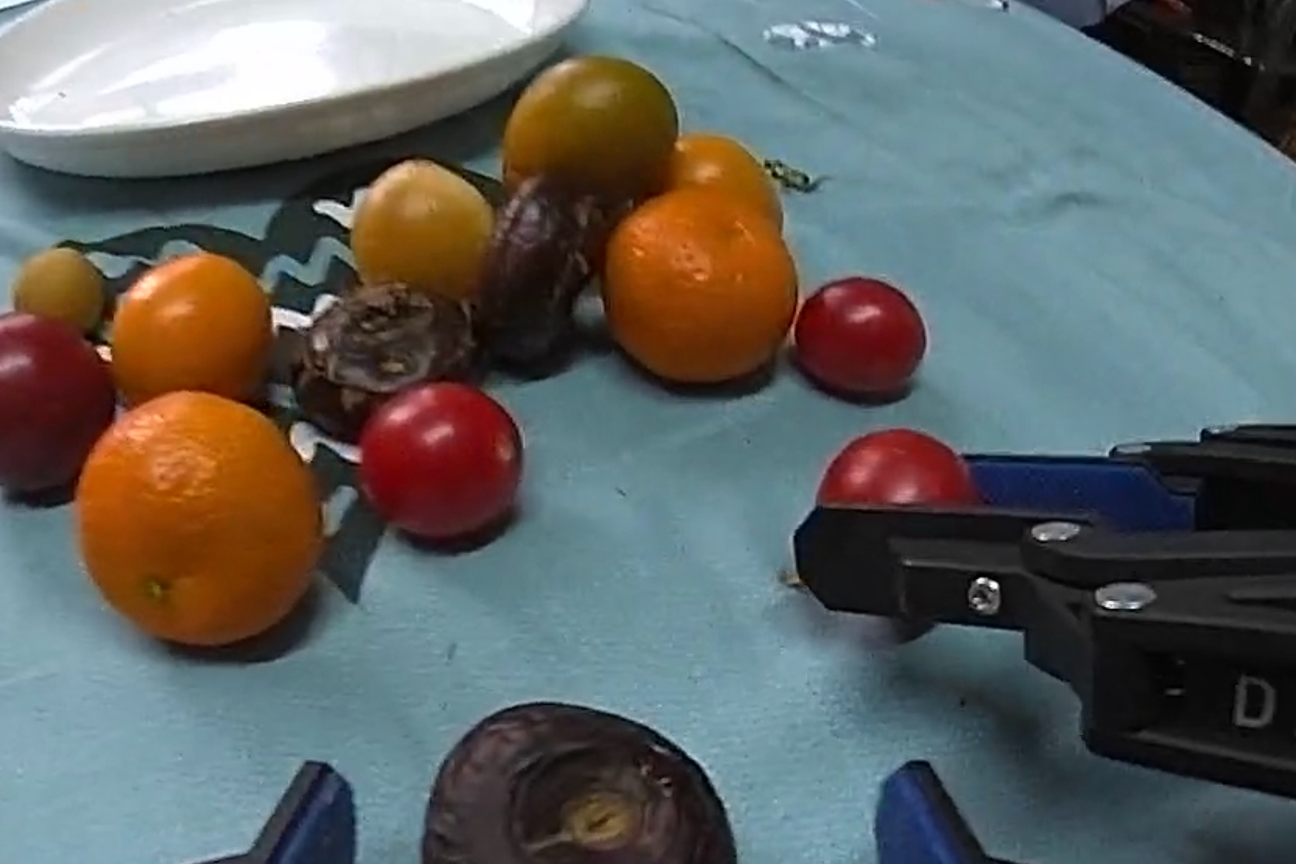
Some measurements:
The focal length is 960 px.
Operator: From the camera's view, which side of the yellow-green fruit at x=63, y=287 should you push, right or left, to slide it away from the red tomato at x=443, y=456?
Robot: Right.
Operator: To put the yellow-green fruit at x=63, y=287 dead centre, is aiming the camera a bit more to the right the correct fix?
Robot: No.
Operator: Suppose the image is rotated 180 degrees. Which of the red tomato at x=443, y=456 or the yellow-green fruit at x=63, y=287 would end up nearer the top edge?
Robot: The red tomato.
